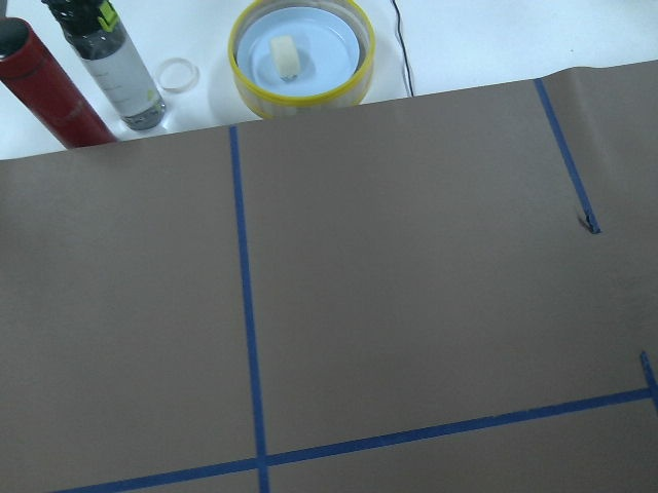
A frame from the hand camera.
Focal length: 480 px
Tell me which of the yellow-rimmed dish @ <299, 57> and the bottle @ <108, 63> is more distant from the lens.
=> yellow-rimmed dish
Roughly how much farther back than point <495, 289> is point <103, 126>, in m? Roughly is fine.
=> 0.09
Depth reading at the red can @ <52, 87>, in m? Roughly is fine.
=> 0.52
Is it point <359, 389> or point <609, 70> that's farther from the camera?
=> point <609, 70>
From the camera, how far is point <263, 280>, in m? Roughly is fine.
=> 0.53
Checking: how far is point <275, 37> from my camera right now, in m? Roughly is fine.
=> 0.68
